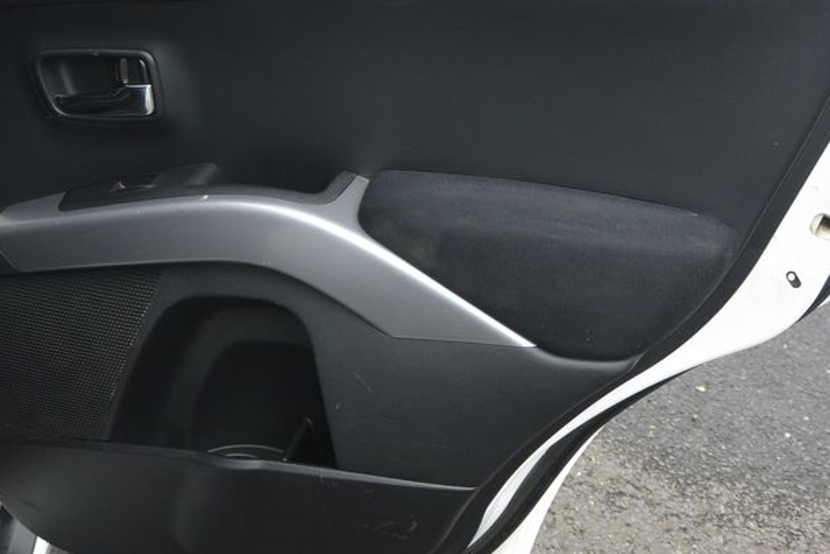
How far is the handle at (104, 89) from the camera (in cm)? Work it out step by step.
Edge pixels: (40, 85), (156, 85)
Actual size ≈ 10.8 cm
Apparent size = 156 − 40 = 116 px
Focal length ≈ 1050 px
Depth = focal length × actual size ÷ apparent size = 1050 × 10.8 ÷ 116 = 97.8 cm
